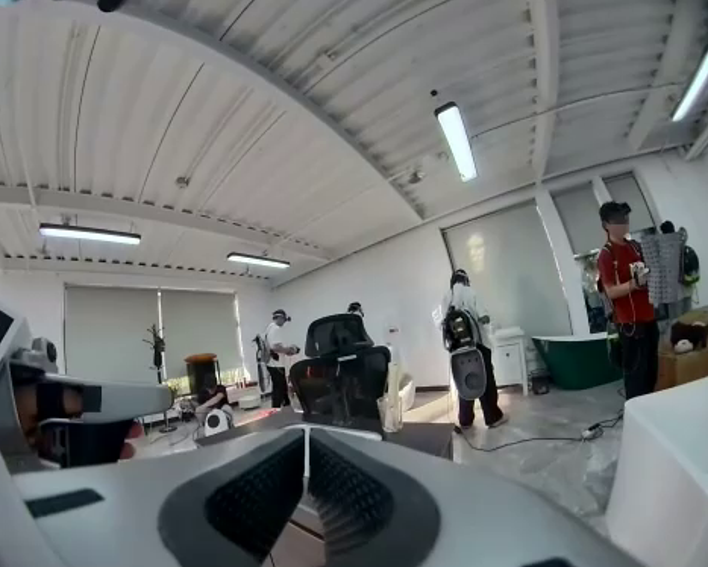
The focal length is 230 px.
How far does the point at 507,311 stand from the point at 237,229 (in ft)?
13.30

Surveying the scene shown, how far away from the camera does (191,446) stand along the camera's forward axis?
192.1cm

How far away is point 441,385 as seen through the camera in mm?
3360

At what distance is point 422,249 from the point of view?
3855mm

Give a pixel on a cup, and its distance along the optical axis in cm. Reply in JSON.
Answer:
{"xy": [393, 408], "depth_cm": 64.0}

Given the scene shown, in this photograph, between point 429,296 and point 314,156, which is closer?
point 314,156

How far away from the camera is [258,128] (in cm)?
169.0

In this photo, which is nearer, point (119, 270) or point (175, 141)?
point (175, 141)

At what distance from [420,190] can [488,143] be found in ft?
3.49

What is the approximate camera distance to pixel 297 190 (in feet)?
8.73

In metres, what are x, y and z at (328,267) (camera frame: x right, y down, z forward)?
(-0.530, -0.339, 4.783)

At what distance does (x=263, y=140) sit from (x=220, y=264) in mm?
3059

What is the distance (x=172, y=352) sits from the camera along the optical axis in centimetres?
328.4

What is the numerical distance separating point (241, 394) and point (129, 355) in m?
2.24

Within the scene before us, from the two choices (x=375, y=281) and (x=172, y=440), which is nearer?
(x=172, y=440)

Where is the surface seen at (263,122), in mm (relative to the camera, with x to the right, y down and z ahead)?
(-691, -1371, 1647)

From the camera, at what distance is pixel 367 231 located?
162.71 inches

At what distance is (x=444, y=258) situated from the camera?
3660 millimetres
